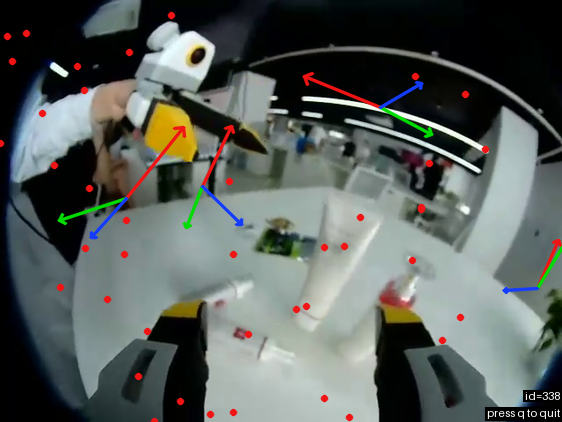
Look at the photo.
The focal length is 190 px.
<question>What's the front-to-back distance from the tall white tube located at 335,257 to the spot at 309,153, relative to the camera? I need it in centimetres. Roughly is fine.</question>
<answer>Something like 266 centimetres.</answer>
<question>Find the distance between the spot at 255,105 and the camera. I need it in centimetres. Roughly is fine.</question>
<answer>Approximately 342 centimetres.</answer>
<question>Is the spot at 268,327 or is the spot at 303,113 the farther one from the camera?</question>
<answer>The spot at 303,113 is the farther one.</answer>
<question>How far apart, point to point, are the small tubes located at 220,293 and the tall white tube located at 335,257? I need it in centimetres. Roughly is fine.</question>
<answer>The distance is about 16 centimetres.</answer>
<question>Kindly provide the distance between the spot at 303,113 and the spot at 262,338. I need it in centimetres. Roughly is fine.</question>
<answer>I'd say 485 centimetres.</answer>
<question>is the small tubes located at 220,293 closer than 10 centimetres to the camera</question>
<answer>no</answer>
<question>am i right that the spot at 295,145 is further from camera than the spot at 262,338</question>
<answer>yes</answer>
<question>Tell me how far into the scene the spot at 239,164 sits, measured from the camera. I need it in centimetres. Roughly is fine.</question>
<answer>Depth: 374 centimetres.</answer>
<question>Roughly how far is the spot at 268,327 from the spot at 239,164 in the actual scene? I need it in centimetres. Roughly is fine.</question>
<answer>They're about 390 centimetres apart.</answer>
